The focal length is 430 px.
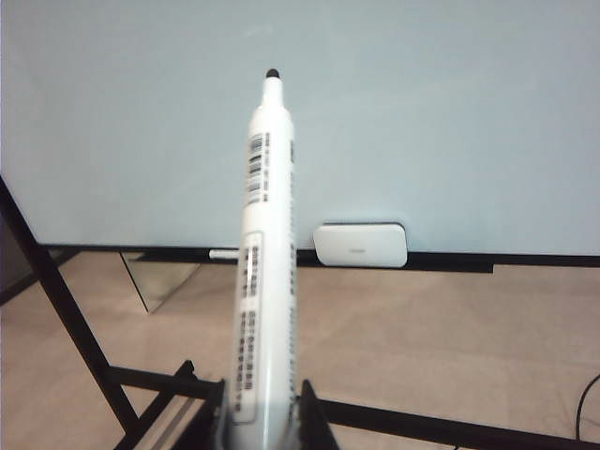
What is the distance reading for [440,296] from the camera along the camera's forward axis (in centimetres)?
158.3

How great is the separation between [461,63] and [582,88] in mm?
120

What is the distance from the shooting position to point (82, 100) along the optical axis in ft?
2.228

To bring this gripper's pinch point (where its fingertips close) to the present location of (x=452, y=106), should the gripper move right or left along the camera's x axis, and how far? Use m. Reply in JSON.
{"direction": "right", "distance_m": 0.174}

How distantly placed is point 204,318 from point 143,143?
125.4cm

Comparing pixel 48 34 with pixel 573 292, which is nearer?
pixel 48 34

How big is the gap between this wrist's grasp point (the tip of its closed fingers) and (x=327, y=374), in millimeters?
1344

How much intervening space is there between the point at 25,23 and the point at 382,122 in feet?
1.853

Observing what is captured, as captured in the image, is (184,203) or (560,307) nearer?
(184,203)

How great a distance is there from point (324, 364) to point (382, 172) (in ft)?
3.294

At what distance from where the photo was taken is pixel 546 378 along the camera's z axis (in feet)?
3.852

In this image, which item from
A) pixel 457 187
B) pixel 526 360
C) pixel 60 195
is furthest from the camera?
pixel 526 360

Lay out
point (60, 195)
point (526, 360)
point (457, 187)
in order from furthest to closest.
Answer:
point (526, 360) → point (60, 195) → point (457, 187)

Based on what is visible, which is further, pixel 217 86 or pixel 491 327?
pixel 491 327

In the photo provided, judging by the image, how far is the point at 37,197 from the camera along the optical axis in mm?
844

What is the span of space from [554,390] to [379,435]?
479 millimetres

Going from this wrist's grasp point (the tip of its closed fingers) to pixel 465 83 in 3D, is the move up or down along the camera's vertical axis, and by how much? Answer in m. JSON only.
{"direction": "up", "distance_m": 0.189}

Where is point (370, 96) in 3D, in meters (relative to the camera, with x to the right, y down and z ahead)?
(0.078, -0.152, 0.508)

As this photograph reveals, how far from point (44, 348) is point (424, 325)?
1.587 m

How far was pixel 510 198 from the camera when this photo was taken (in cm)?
50.6

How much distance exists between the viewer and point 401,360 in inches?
53.01

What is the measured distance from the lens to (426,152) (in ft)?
1.696

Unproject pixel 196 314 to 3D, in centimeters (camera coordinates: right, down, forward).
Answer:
(-47.2, 39.3, 184.7)

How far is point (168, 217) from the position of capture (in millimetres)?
737

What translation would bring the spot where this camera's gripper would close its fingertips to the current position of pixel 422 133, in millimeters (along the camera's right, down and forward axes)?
(148, -144, 412)

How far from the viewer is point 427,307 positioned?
1.550 meters

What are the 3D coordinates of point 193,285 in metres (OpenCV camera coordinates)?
(-0.547, 0.302, 2.086)
